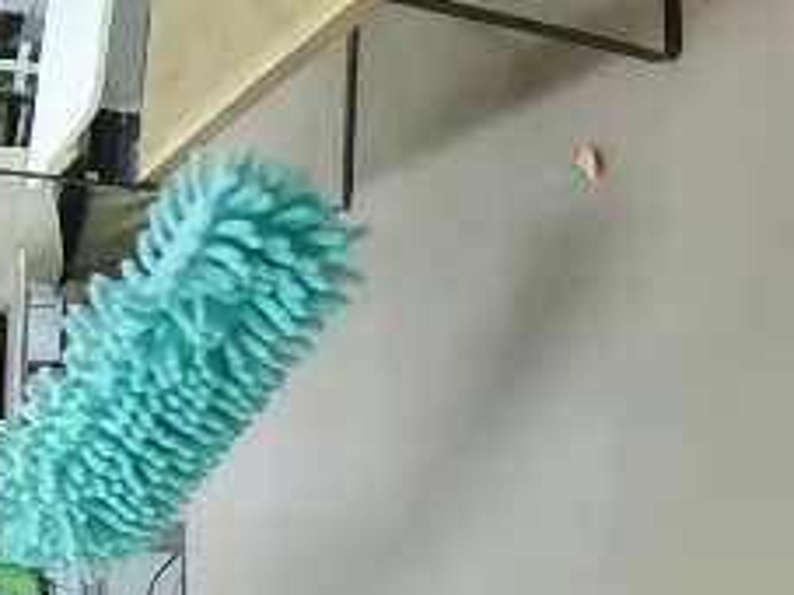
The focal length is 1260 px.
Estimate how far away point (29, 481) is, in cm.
64.7
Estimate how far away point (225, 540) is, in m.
1.148
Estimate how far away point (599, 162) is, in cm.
65.5
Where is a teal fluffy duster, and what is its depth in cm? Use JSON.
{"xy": [187, 344], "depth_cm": 59.3}
